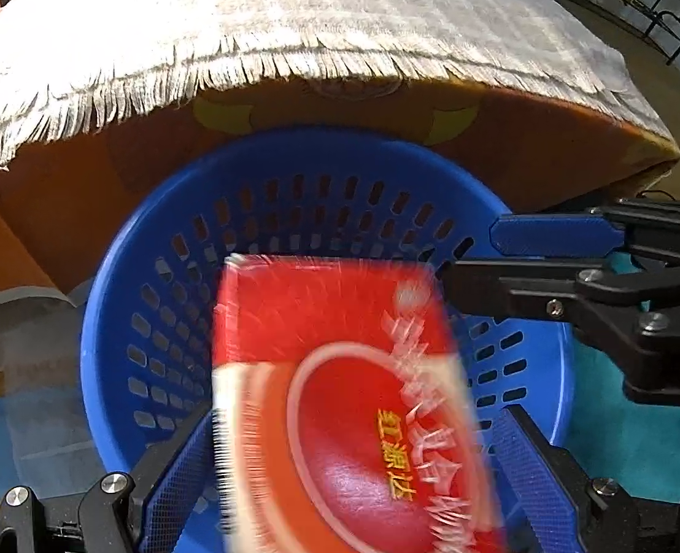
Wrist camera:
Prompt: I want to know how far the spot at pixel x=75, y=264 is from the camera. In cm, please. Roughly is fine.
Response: About 24 cm from the camera.

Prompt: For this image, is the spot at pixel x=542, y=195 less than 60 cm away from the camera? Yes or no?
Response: yes

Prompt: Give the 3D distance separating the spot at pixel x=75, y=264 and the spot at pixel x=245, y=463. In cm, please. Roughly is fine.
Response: About 24 cm apart.

